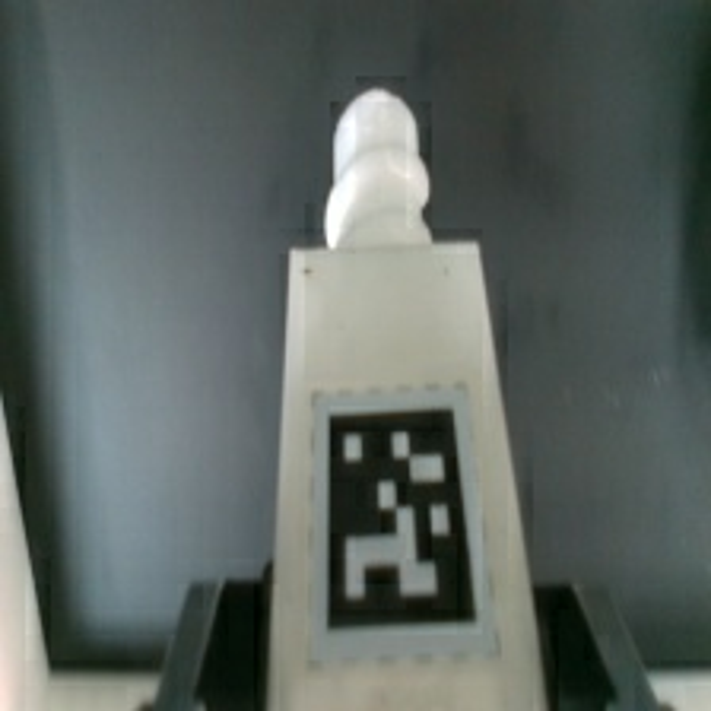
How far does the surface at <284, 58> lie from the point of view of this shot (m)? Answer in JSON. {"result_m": 0.153}
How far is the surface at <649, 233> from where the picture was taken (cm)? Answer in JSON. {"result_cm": 15.4}
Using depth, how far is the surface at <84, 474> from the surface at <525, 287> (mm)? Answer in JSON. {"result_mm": 160}
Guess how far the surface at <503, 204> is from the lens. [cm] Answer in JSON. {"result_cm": 15.6}
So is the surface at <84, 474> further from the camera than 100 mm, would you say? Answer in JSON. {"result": true}
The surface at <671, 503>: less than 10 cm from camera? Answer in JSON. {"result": false}
